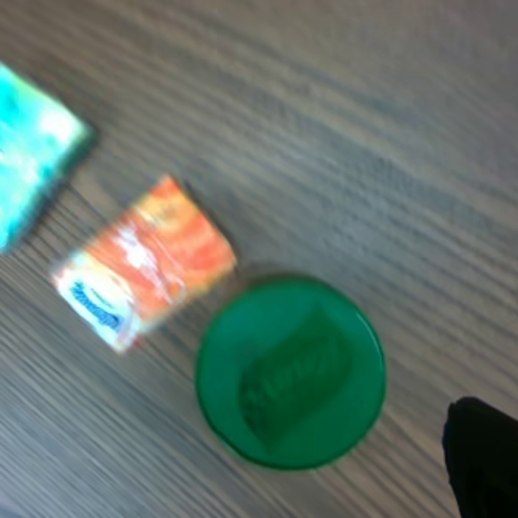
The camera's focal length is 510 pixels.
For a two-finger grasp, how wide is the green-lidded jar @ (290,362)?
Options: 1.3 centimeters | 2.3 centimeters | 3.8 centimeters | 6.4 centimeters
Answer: 6.4 centimeters
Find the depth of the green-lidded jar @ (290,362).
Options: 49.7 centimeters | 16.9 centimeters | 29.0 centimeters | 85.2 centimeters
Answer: 16.9 centimeters
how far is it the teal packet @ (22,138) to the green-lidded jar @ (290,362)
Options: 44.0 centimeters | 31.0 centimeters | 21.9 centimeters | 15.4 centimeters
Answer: 15.4 centimeters
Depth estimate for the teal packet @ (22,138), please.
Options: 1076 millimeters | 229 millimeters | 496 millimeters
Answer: 229 millimeters
